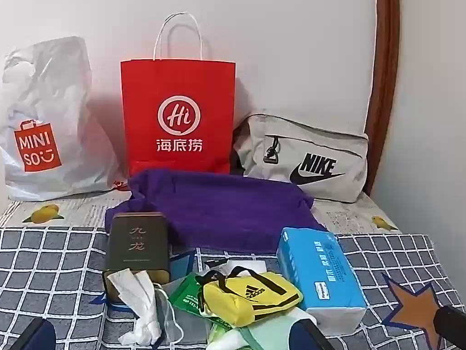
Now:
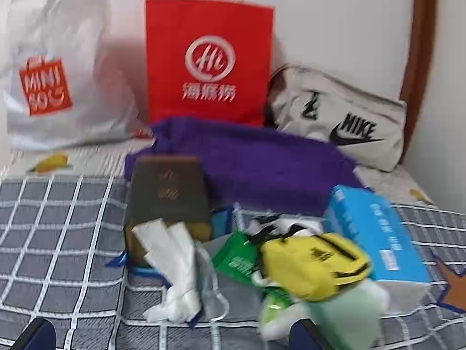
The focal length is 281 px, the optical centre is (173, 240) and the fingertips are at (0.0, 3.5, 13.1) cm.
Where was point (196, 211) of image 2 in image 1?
[158, 260]
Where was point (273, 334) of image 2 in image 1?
out of view
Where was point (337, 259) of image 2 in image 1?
[267, 294]
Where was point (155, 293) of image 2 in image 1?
[128, 323]
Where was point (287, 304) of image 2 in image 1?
[226, 330]
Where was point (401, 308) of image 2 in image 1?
[342, 330]
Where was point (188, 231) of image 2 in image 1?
[150, 277]
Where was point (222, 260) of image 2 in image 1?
[177, 297]
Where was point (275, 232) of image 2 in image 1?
[218, 275]
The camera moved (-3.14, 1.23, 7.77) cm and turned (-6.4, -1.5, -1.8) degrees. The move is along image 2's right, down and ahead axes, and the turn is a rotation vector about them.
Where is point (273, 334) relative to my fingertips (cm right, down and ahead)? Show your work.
Match in image 1: out of view, so can't triangulate
Depth by eye: about 19.4 cm
Right of the camera: about 7.5 cm
Down from the camera: about 7.0 cm
From the fingertips = (right, down, depth) - fingertips = (7.5, 7.0, 19.4) - (0.0, 3.5, 13.1) = (7.5, 3.5, 6.3) cm
Between the fingers? no
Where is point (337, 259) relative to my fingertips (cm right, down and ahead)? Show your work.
Match in image 1: (267, 294)
Lens distortion: too large to triangulate
Depth by eye: about 20.4 cm
Right of the camera: about 13.6 cm
Down from the camera: about 1.6 cm
From the fingertips = (right, down, depth) - fingertips = (13.6, 1.6, 20.4) - (0.0, 3.5, 13.1) = (13.6, -1.9, 7.3) cm
Between the fingers? no
